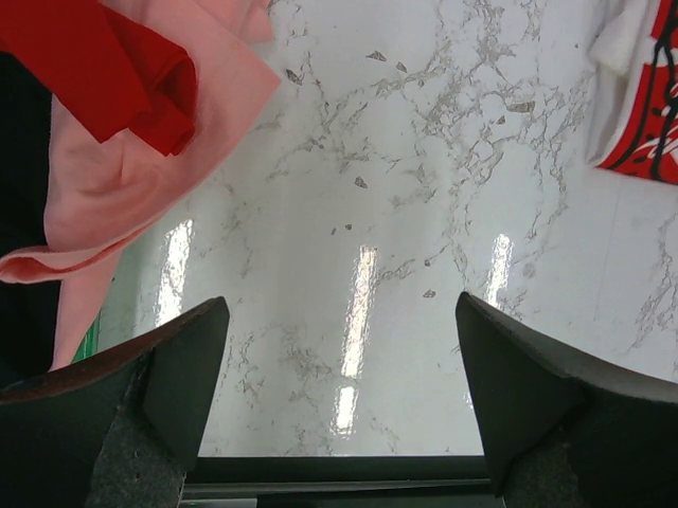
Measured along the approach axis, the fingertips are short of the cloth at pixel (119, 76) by 70 mm.
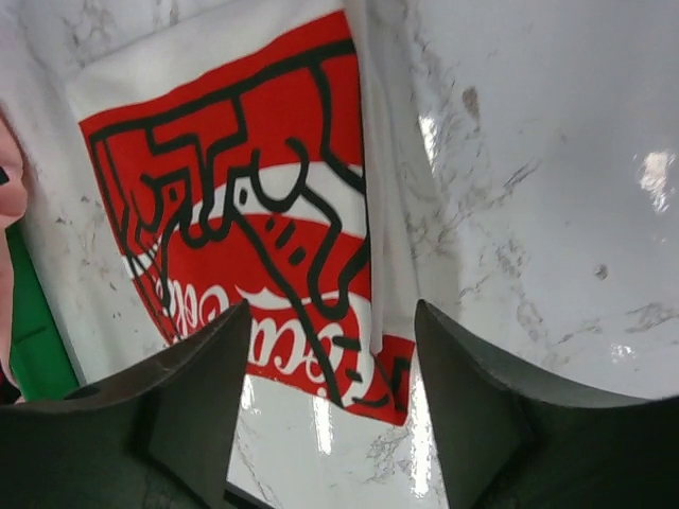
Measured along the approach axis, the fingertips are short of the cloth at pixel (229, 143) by 112 mm.
